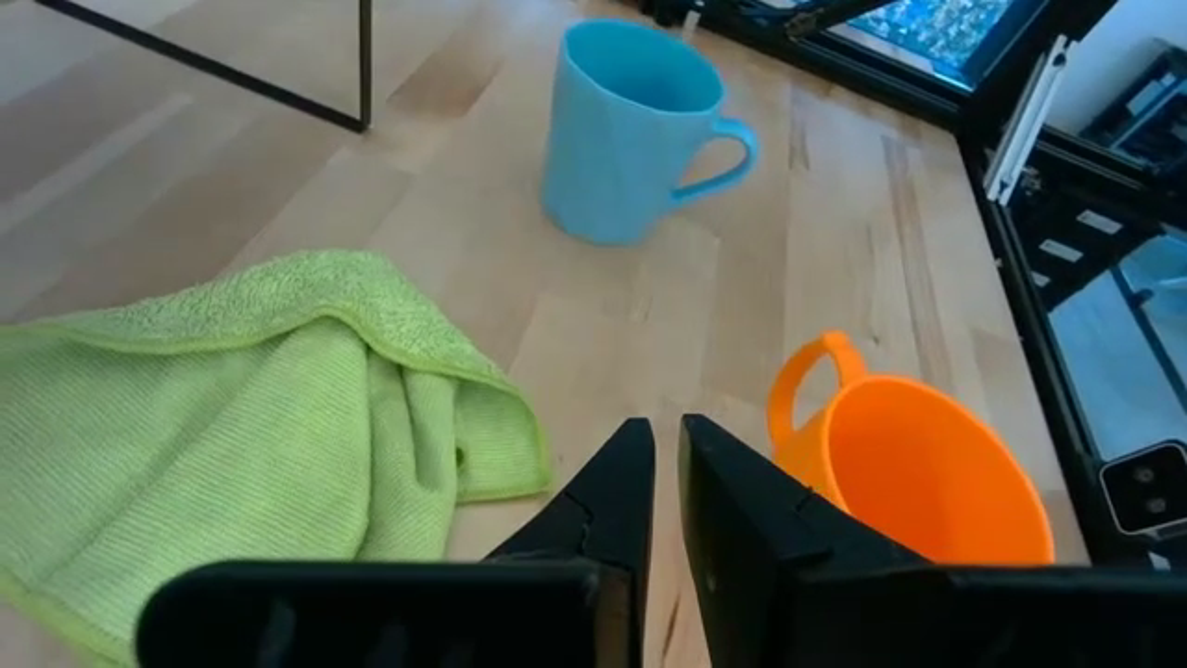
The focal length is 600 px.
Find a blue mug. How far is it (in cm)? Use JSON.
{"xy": [603, 179], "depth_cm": 31.9}
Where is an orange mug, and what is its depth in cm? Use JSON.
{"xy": [893, 453], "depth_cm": 24.0}
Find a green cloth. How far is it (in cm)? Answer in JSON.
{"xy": [266, 416], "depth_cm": 21.3}
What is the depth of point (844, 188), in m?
0.487
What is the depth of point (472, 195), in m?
0.353
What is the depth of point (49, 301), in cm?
24.2
